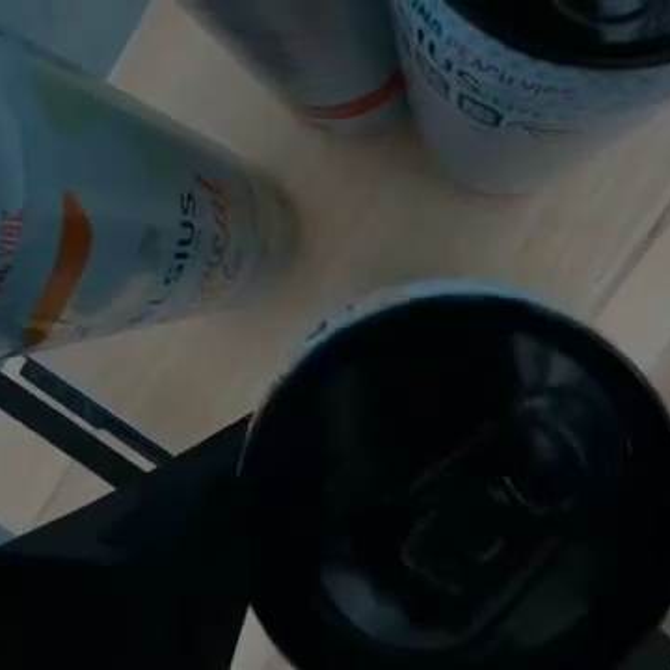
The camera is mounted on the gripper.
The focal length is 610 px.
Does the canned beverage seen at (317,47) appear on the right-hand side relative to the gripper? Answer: no
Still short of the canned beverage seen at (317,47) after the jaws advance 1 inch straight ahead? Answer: yes
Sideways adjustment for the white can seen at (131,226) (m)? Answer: left: 0.059 meters
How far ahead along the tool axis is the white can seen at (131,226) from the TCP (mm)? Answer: around 7 millimeters
